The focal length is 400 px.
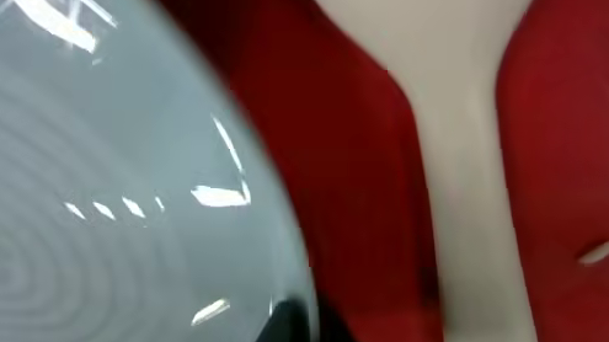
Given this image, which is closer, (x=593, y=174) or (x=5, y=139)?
(x=593, y=174)

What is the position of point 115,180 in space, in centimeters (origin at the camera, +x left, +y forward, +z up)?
(4.5, 9.6, -0.2)

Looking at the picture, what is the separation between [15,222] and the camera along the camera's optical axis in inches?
4.19

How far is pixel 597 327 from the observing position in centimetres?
8.6

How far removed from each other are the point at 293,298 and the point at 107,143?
0.057m

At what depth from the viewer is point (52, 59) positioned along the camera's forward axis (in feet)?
0.277

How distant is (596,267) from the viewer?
0.257ft

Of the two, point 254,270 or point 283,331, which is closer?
point 283,331

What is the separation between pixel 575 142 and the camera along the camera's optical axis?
0.067m

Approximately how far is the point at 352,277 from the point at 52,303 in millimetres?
91

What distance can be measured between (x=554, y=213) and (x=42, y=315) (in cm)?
14.2

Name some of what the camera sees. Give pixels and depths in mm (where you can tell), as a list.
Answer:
- pale-blue plate (62,198): 100 mm
- white spoon (470,137)

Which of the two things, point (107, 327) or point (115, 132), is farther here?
point (107, 327)

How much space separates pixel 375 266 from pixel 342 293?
13 mm

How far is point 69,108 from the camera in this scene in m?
0.089

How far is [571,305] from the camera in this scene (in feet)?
0.277

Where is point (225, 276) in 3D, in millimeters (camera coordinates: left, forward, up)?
(20, 102, -27)

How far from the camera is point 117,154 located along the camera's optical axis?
0.093 metres
